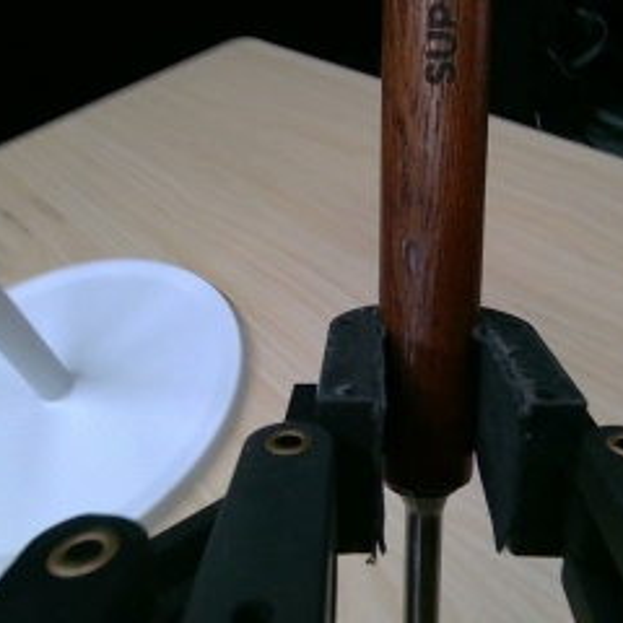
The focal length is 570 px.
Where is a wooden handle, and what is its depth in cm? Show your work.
Location: (434, 29)
Endpoints: (382, 247), (481, 248)
Apparent size = √((481 − 382)² + (248 − 247)²) = 99 px
Real size ≈ 1.5 cm
Depth = focal length × real size ÷ apparent size = 570 × 1.5 ÷ 99 = 8.6 cm
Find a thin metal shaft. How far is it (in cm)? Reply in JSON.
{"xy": [421, 507], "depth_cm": 9.4}
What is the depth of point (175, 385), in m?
0.306
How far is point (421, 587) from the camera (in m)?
0.101
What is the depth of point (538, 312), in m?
0.330
